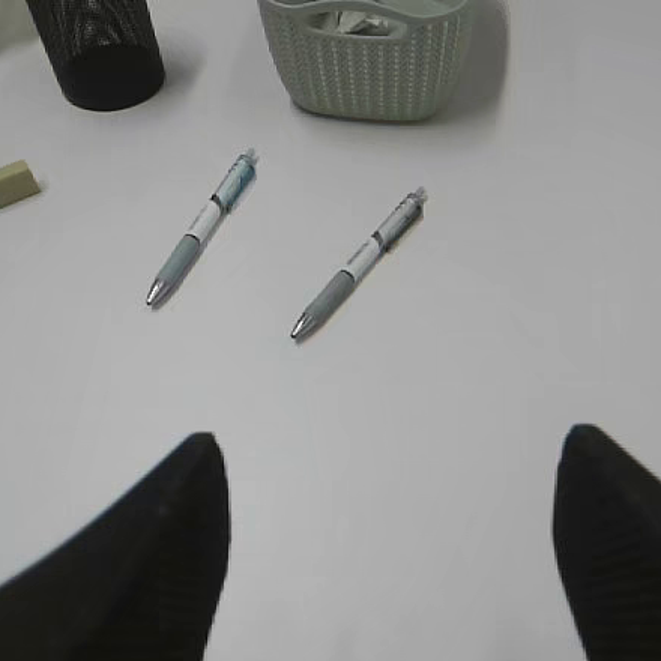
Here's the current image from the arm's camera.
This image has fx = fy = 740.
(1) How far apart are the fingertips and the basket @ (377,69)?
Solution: 43.3 cm.
